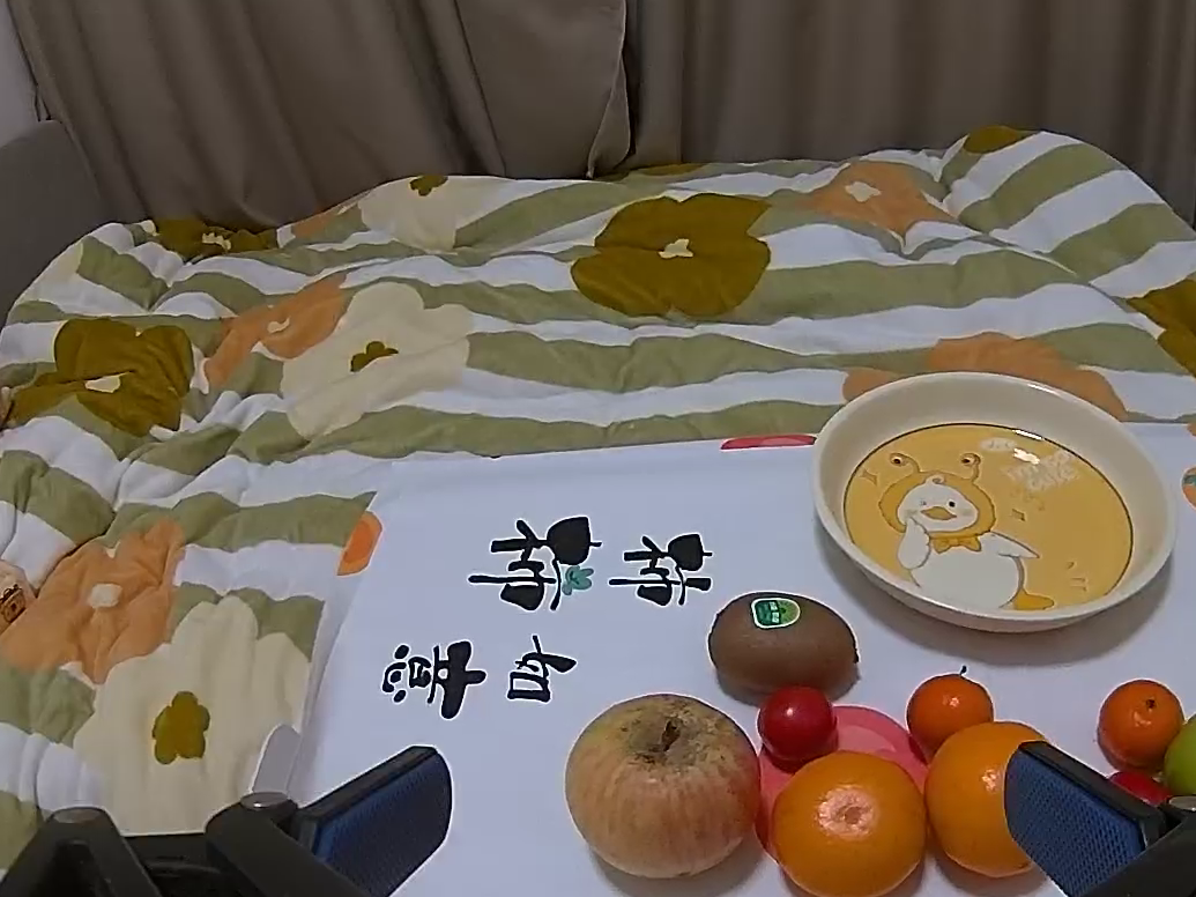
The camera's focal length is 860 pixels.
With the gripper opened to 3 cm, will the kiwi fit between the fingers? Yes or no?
no
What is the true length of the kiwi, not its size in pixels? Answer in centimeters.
6.4 cm
